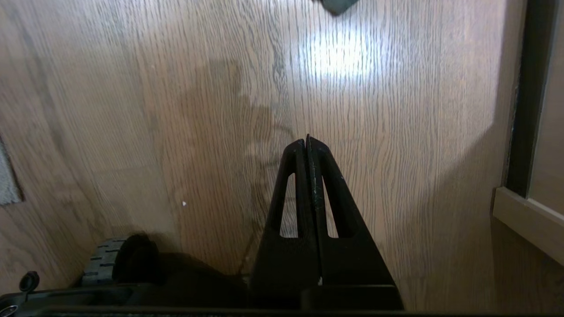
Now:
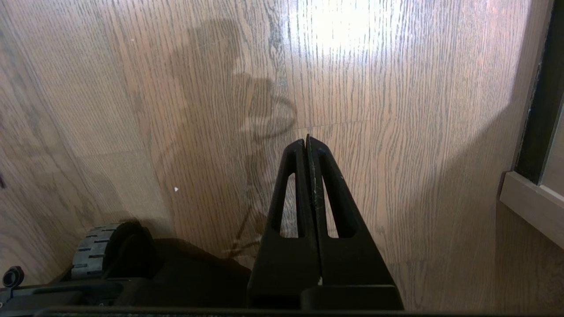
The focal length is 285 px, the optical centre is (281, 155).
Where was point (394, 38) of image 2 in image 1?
[384, 64]
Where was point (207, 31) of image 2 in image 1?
[218, 58]
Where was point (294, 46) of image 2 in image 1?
[295, 71]
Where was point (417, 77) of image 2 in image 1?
[407, 99]
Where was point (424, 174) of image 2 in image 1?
[419, 190]
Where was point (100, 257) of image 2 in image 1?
[111, 265]
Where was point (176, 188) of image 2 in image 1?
[184, 203]
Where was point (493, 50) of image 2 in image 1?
[474, 75]
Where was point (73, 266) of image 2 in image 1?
[84, 274]
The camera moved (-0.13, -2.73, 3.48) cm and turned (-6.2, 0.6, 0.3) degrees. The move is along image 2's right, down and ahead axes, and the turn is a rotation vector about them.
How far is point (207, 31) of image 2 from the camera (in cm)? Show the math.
Match in image 1: (218, 58)
Lens distortion: small
With the camera's turn undone = (218, 58) rotated by (6.2, -0.6, -0.3) degrees = (211, 22)
Parallax in y = 22 − 31 = -9 px, too small to triangulate
Depth by eye ≈ 41.3 cm
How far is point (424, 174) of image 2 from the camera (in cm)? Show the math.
Match in image 1: (419, 190)
Lens distortion: small
With the camera's turn undone = (419, 190) rotated by (6.2, -0.6, -0.3) degrees = (414, 158)
Parallax in y = 158 − 174 = -16 px
Pixels from centre = 158 − 155 = 3 px
Depth = (focal length × move down − pixels from centre × move ahead) / parallax = (285 × (-2.73) − 3 × 3.48) / (-16) = (-778.05 − 10.44) / (-16) = -788.49 / (-16) = 49.3 cm
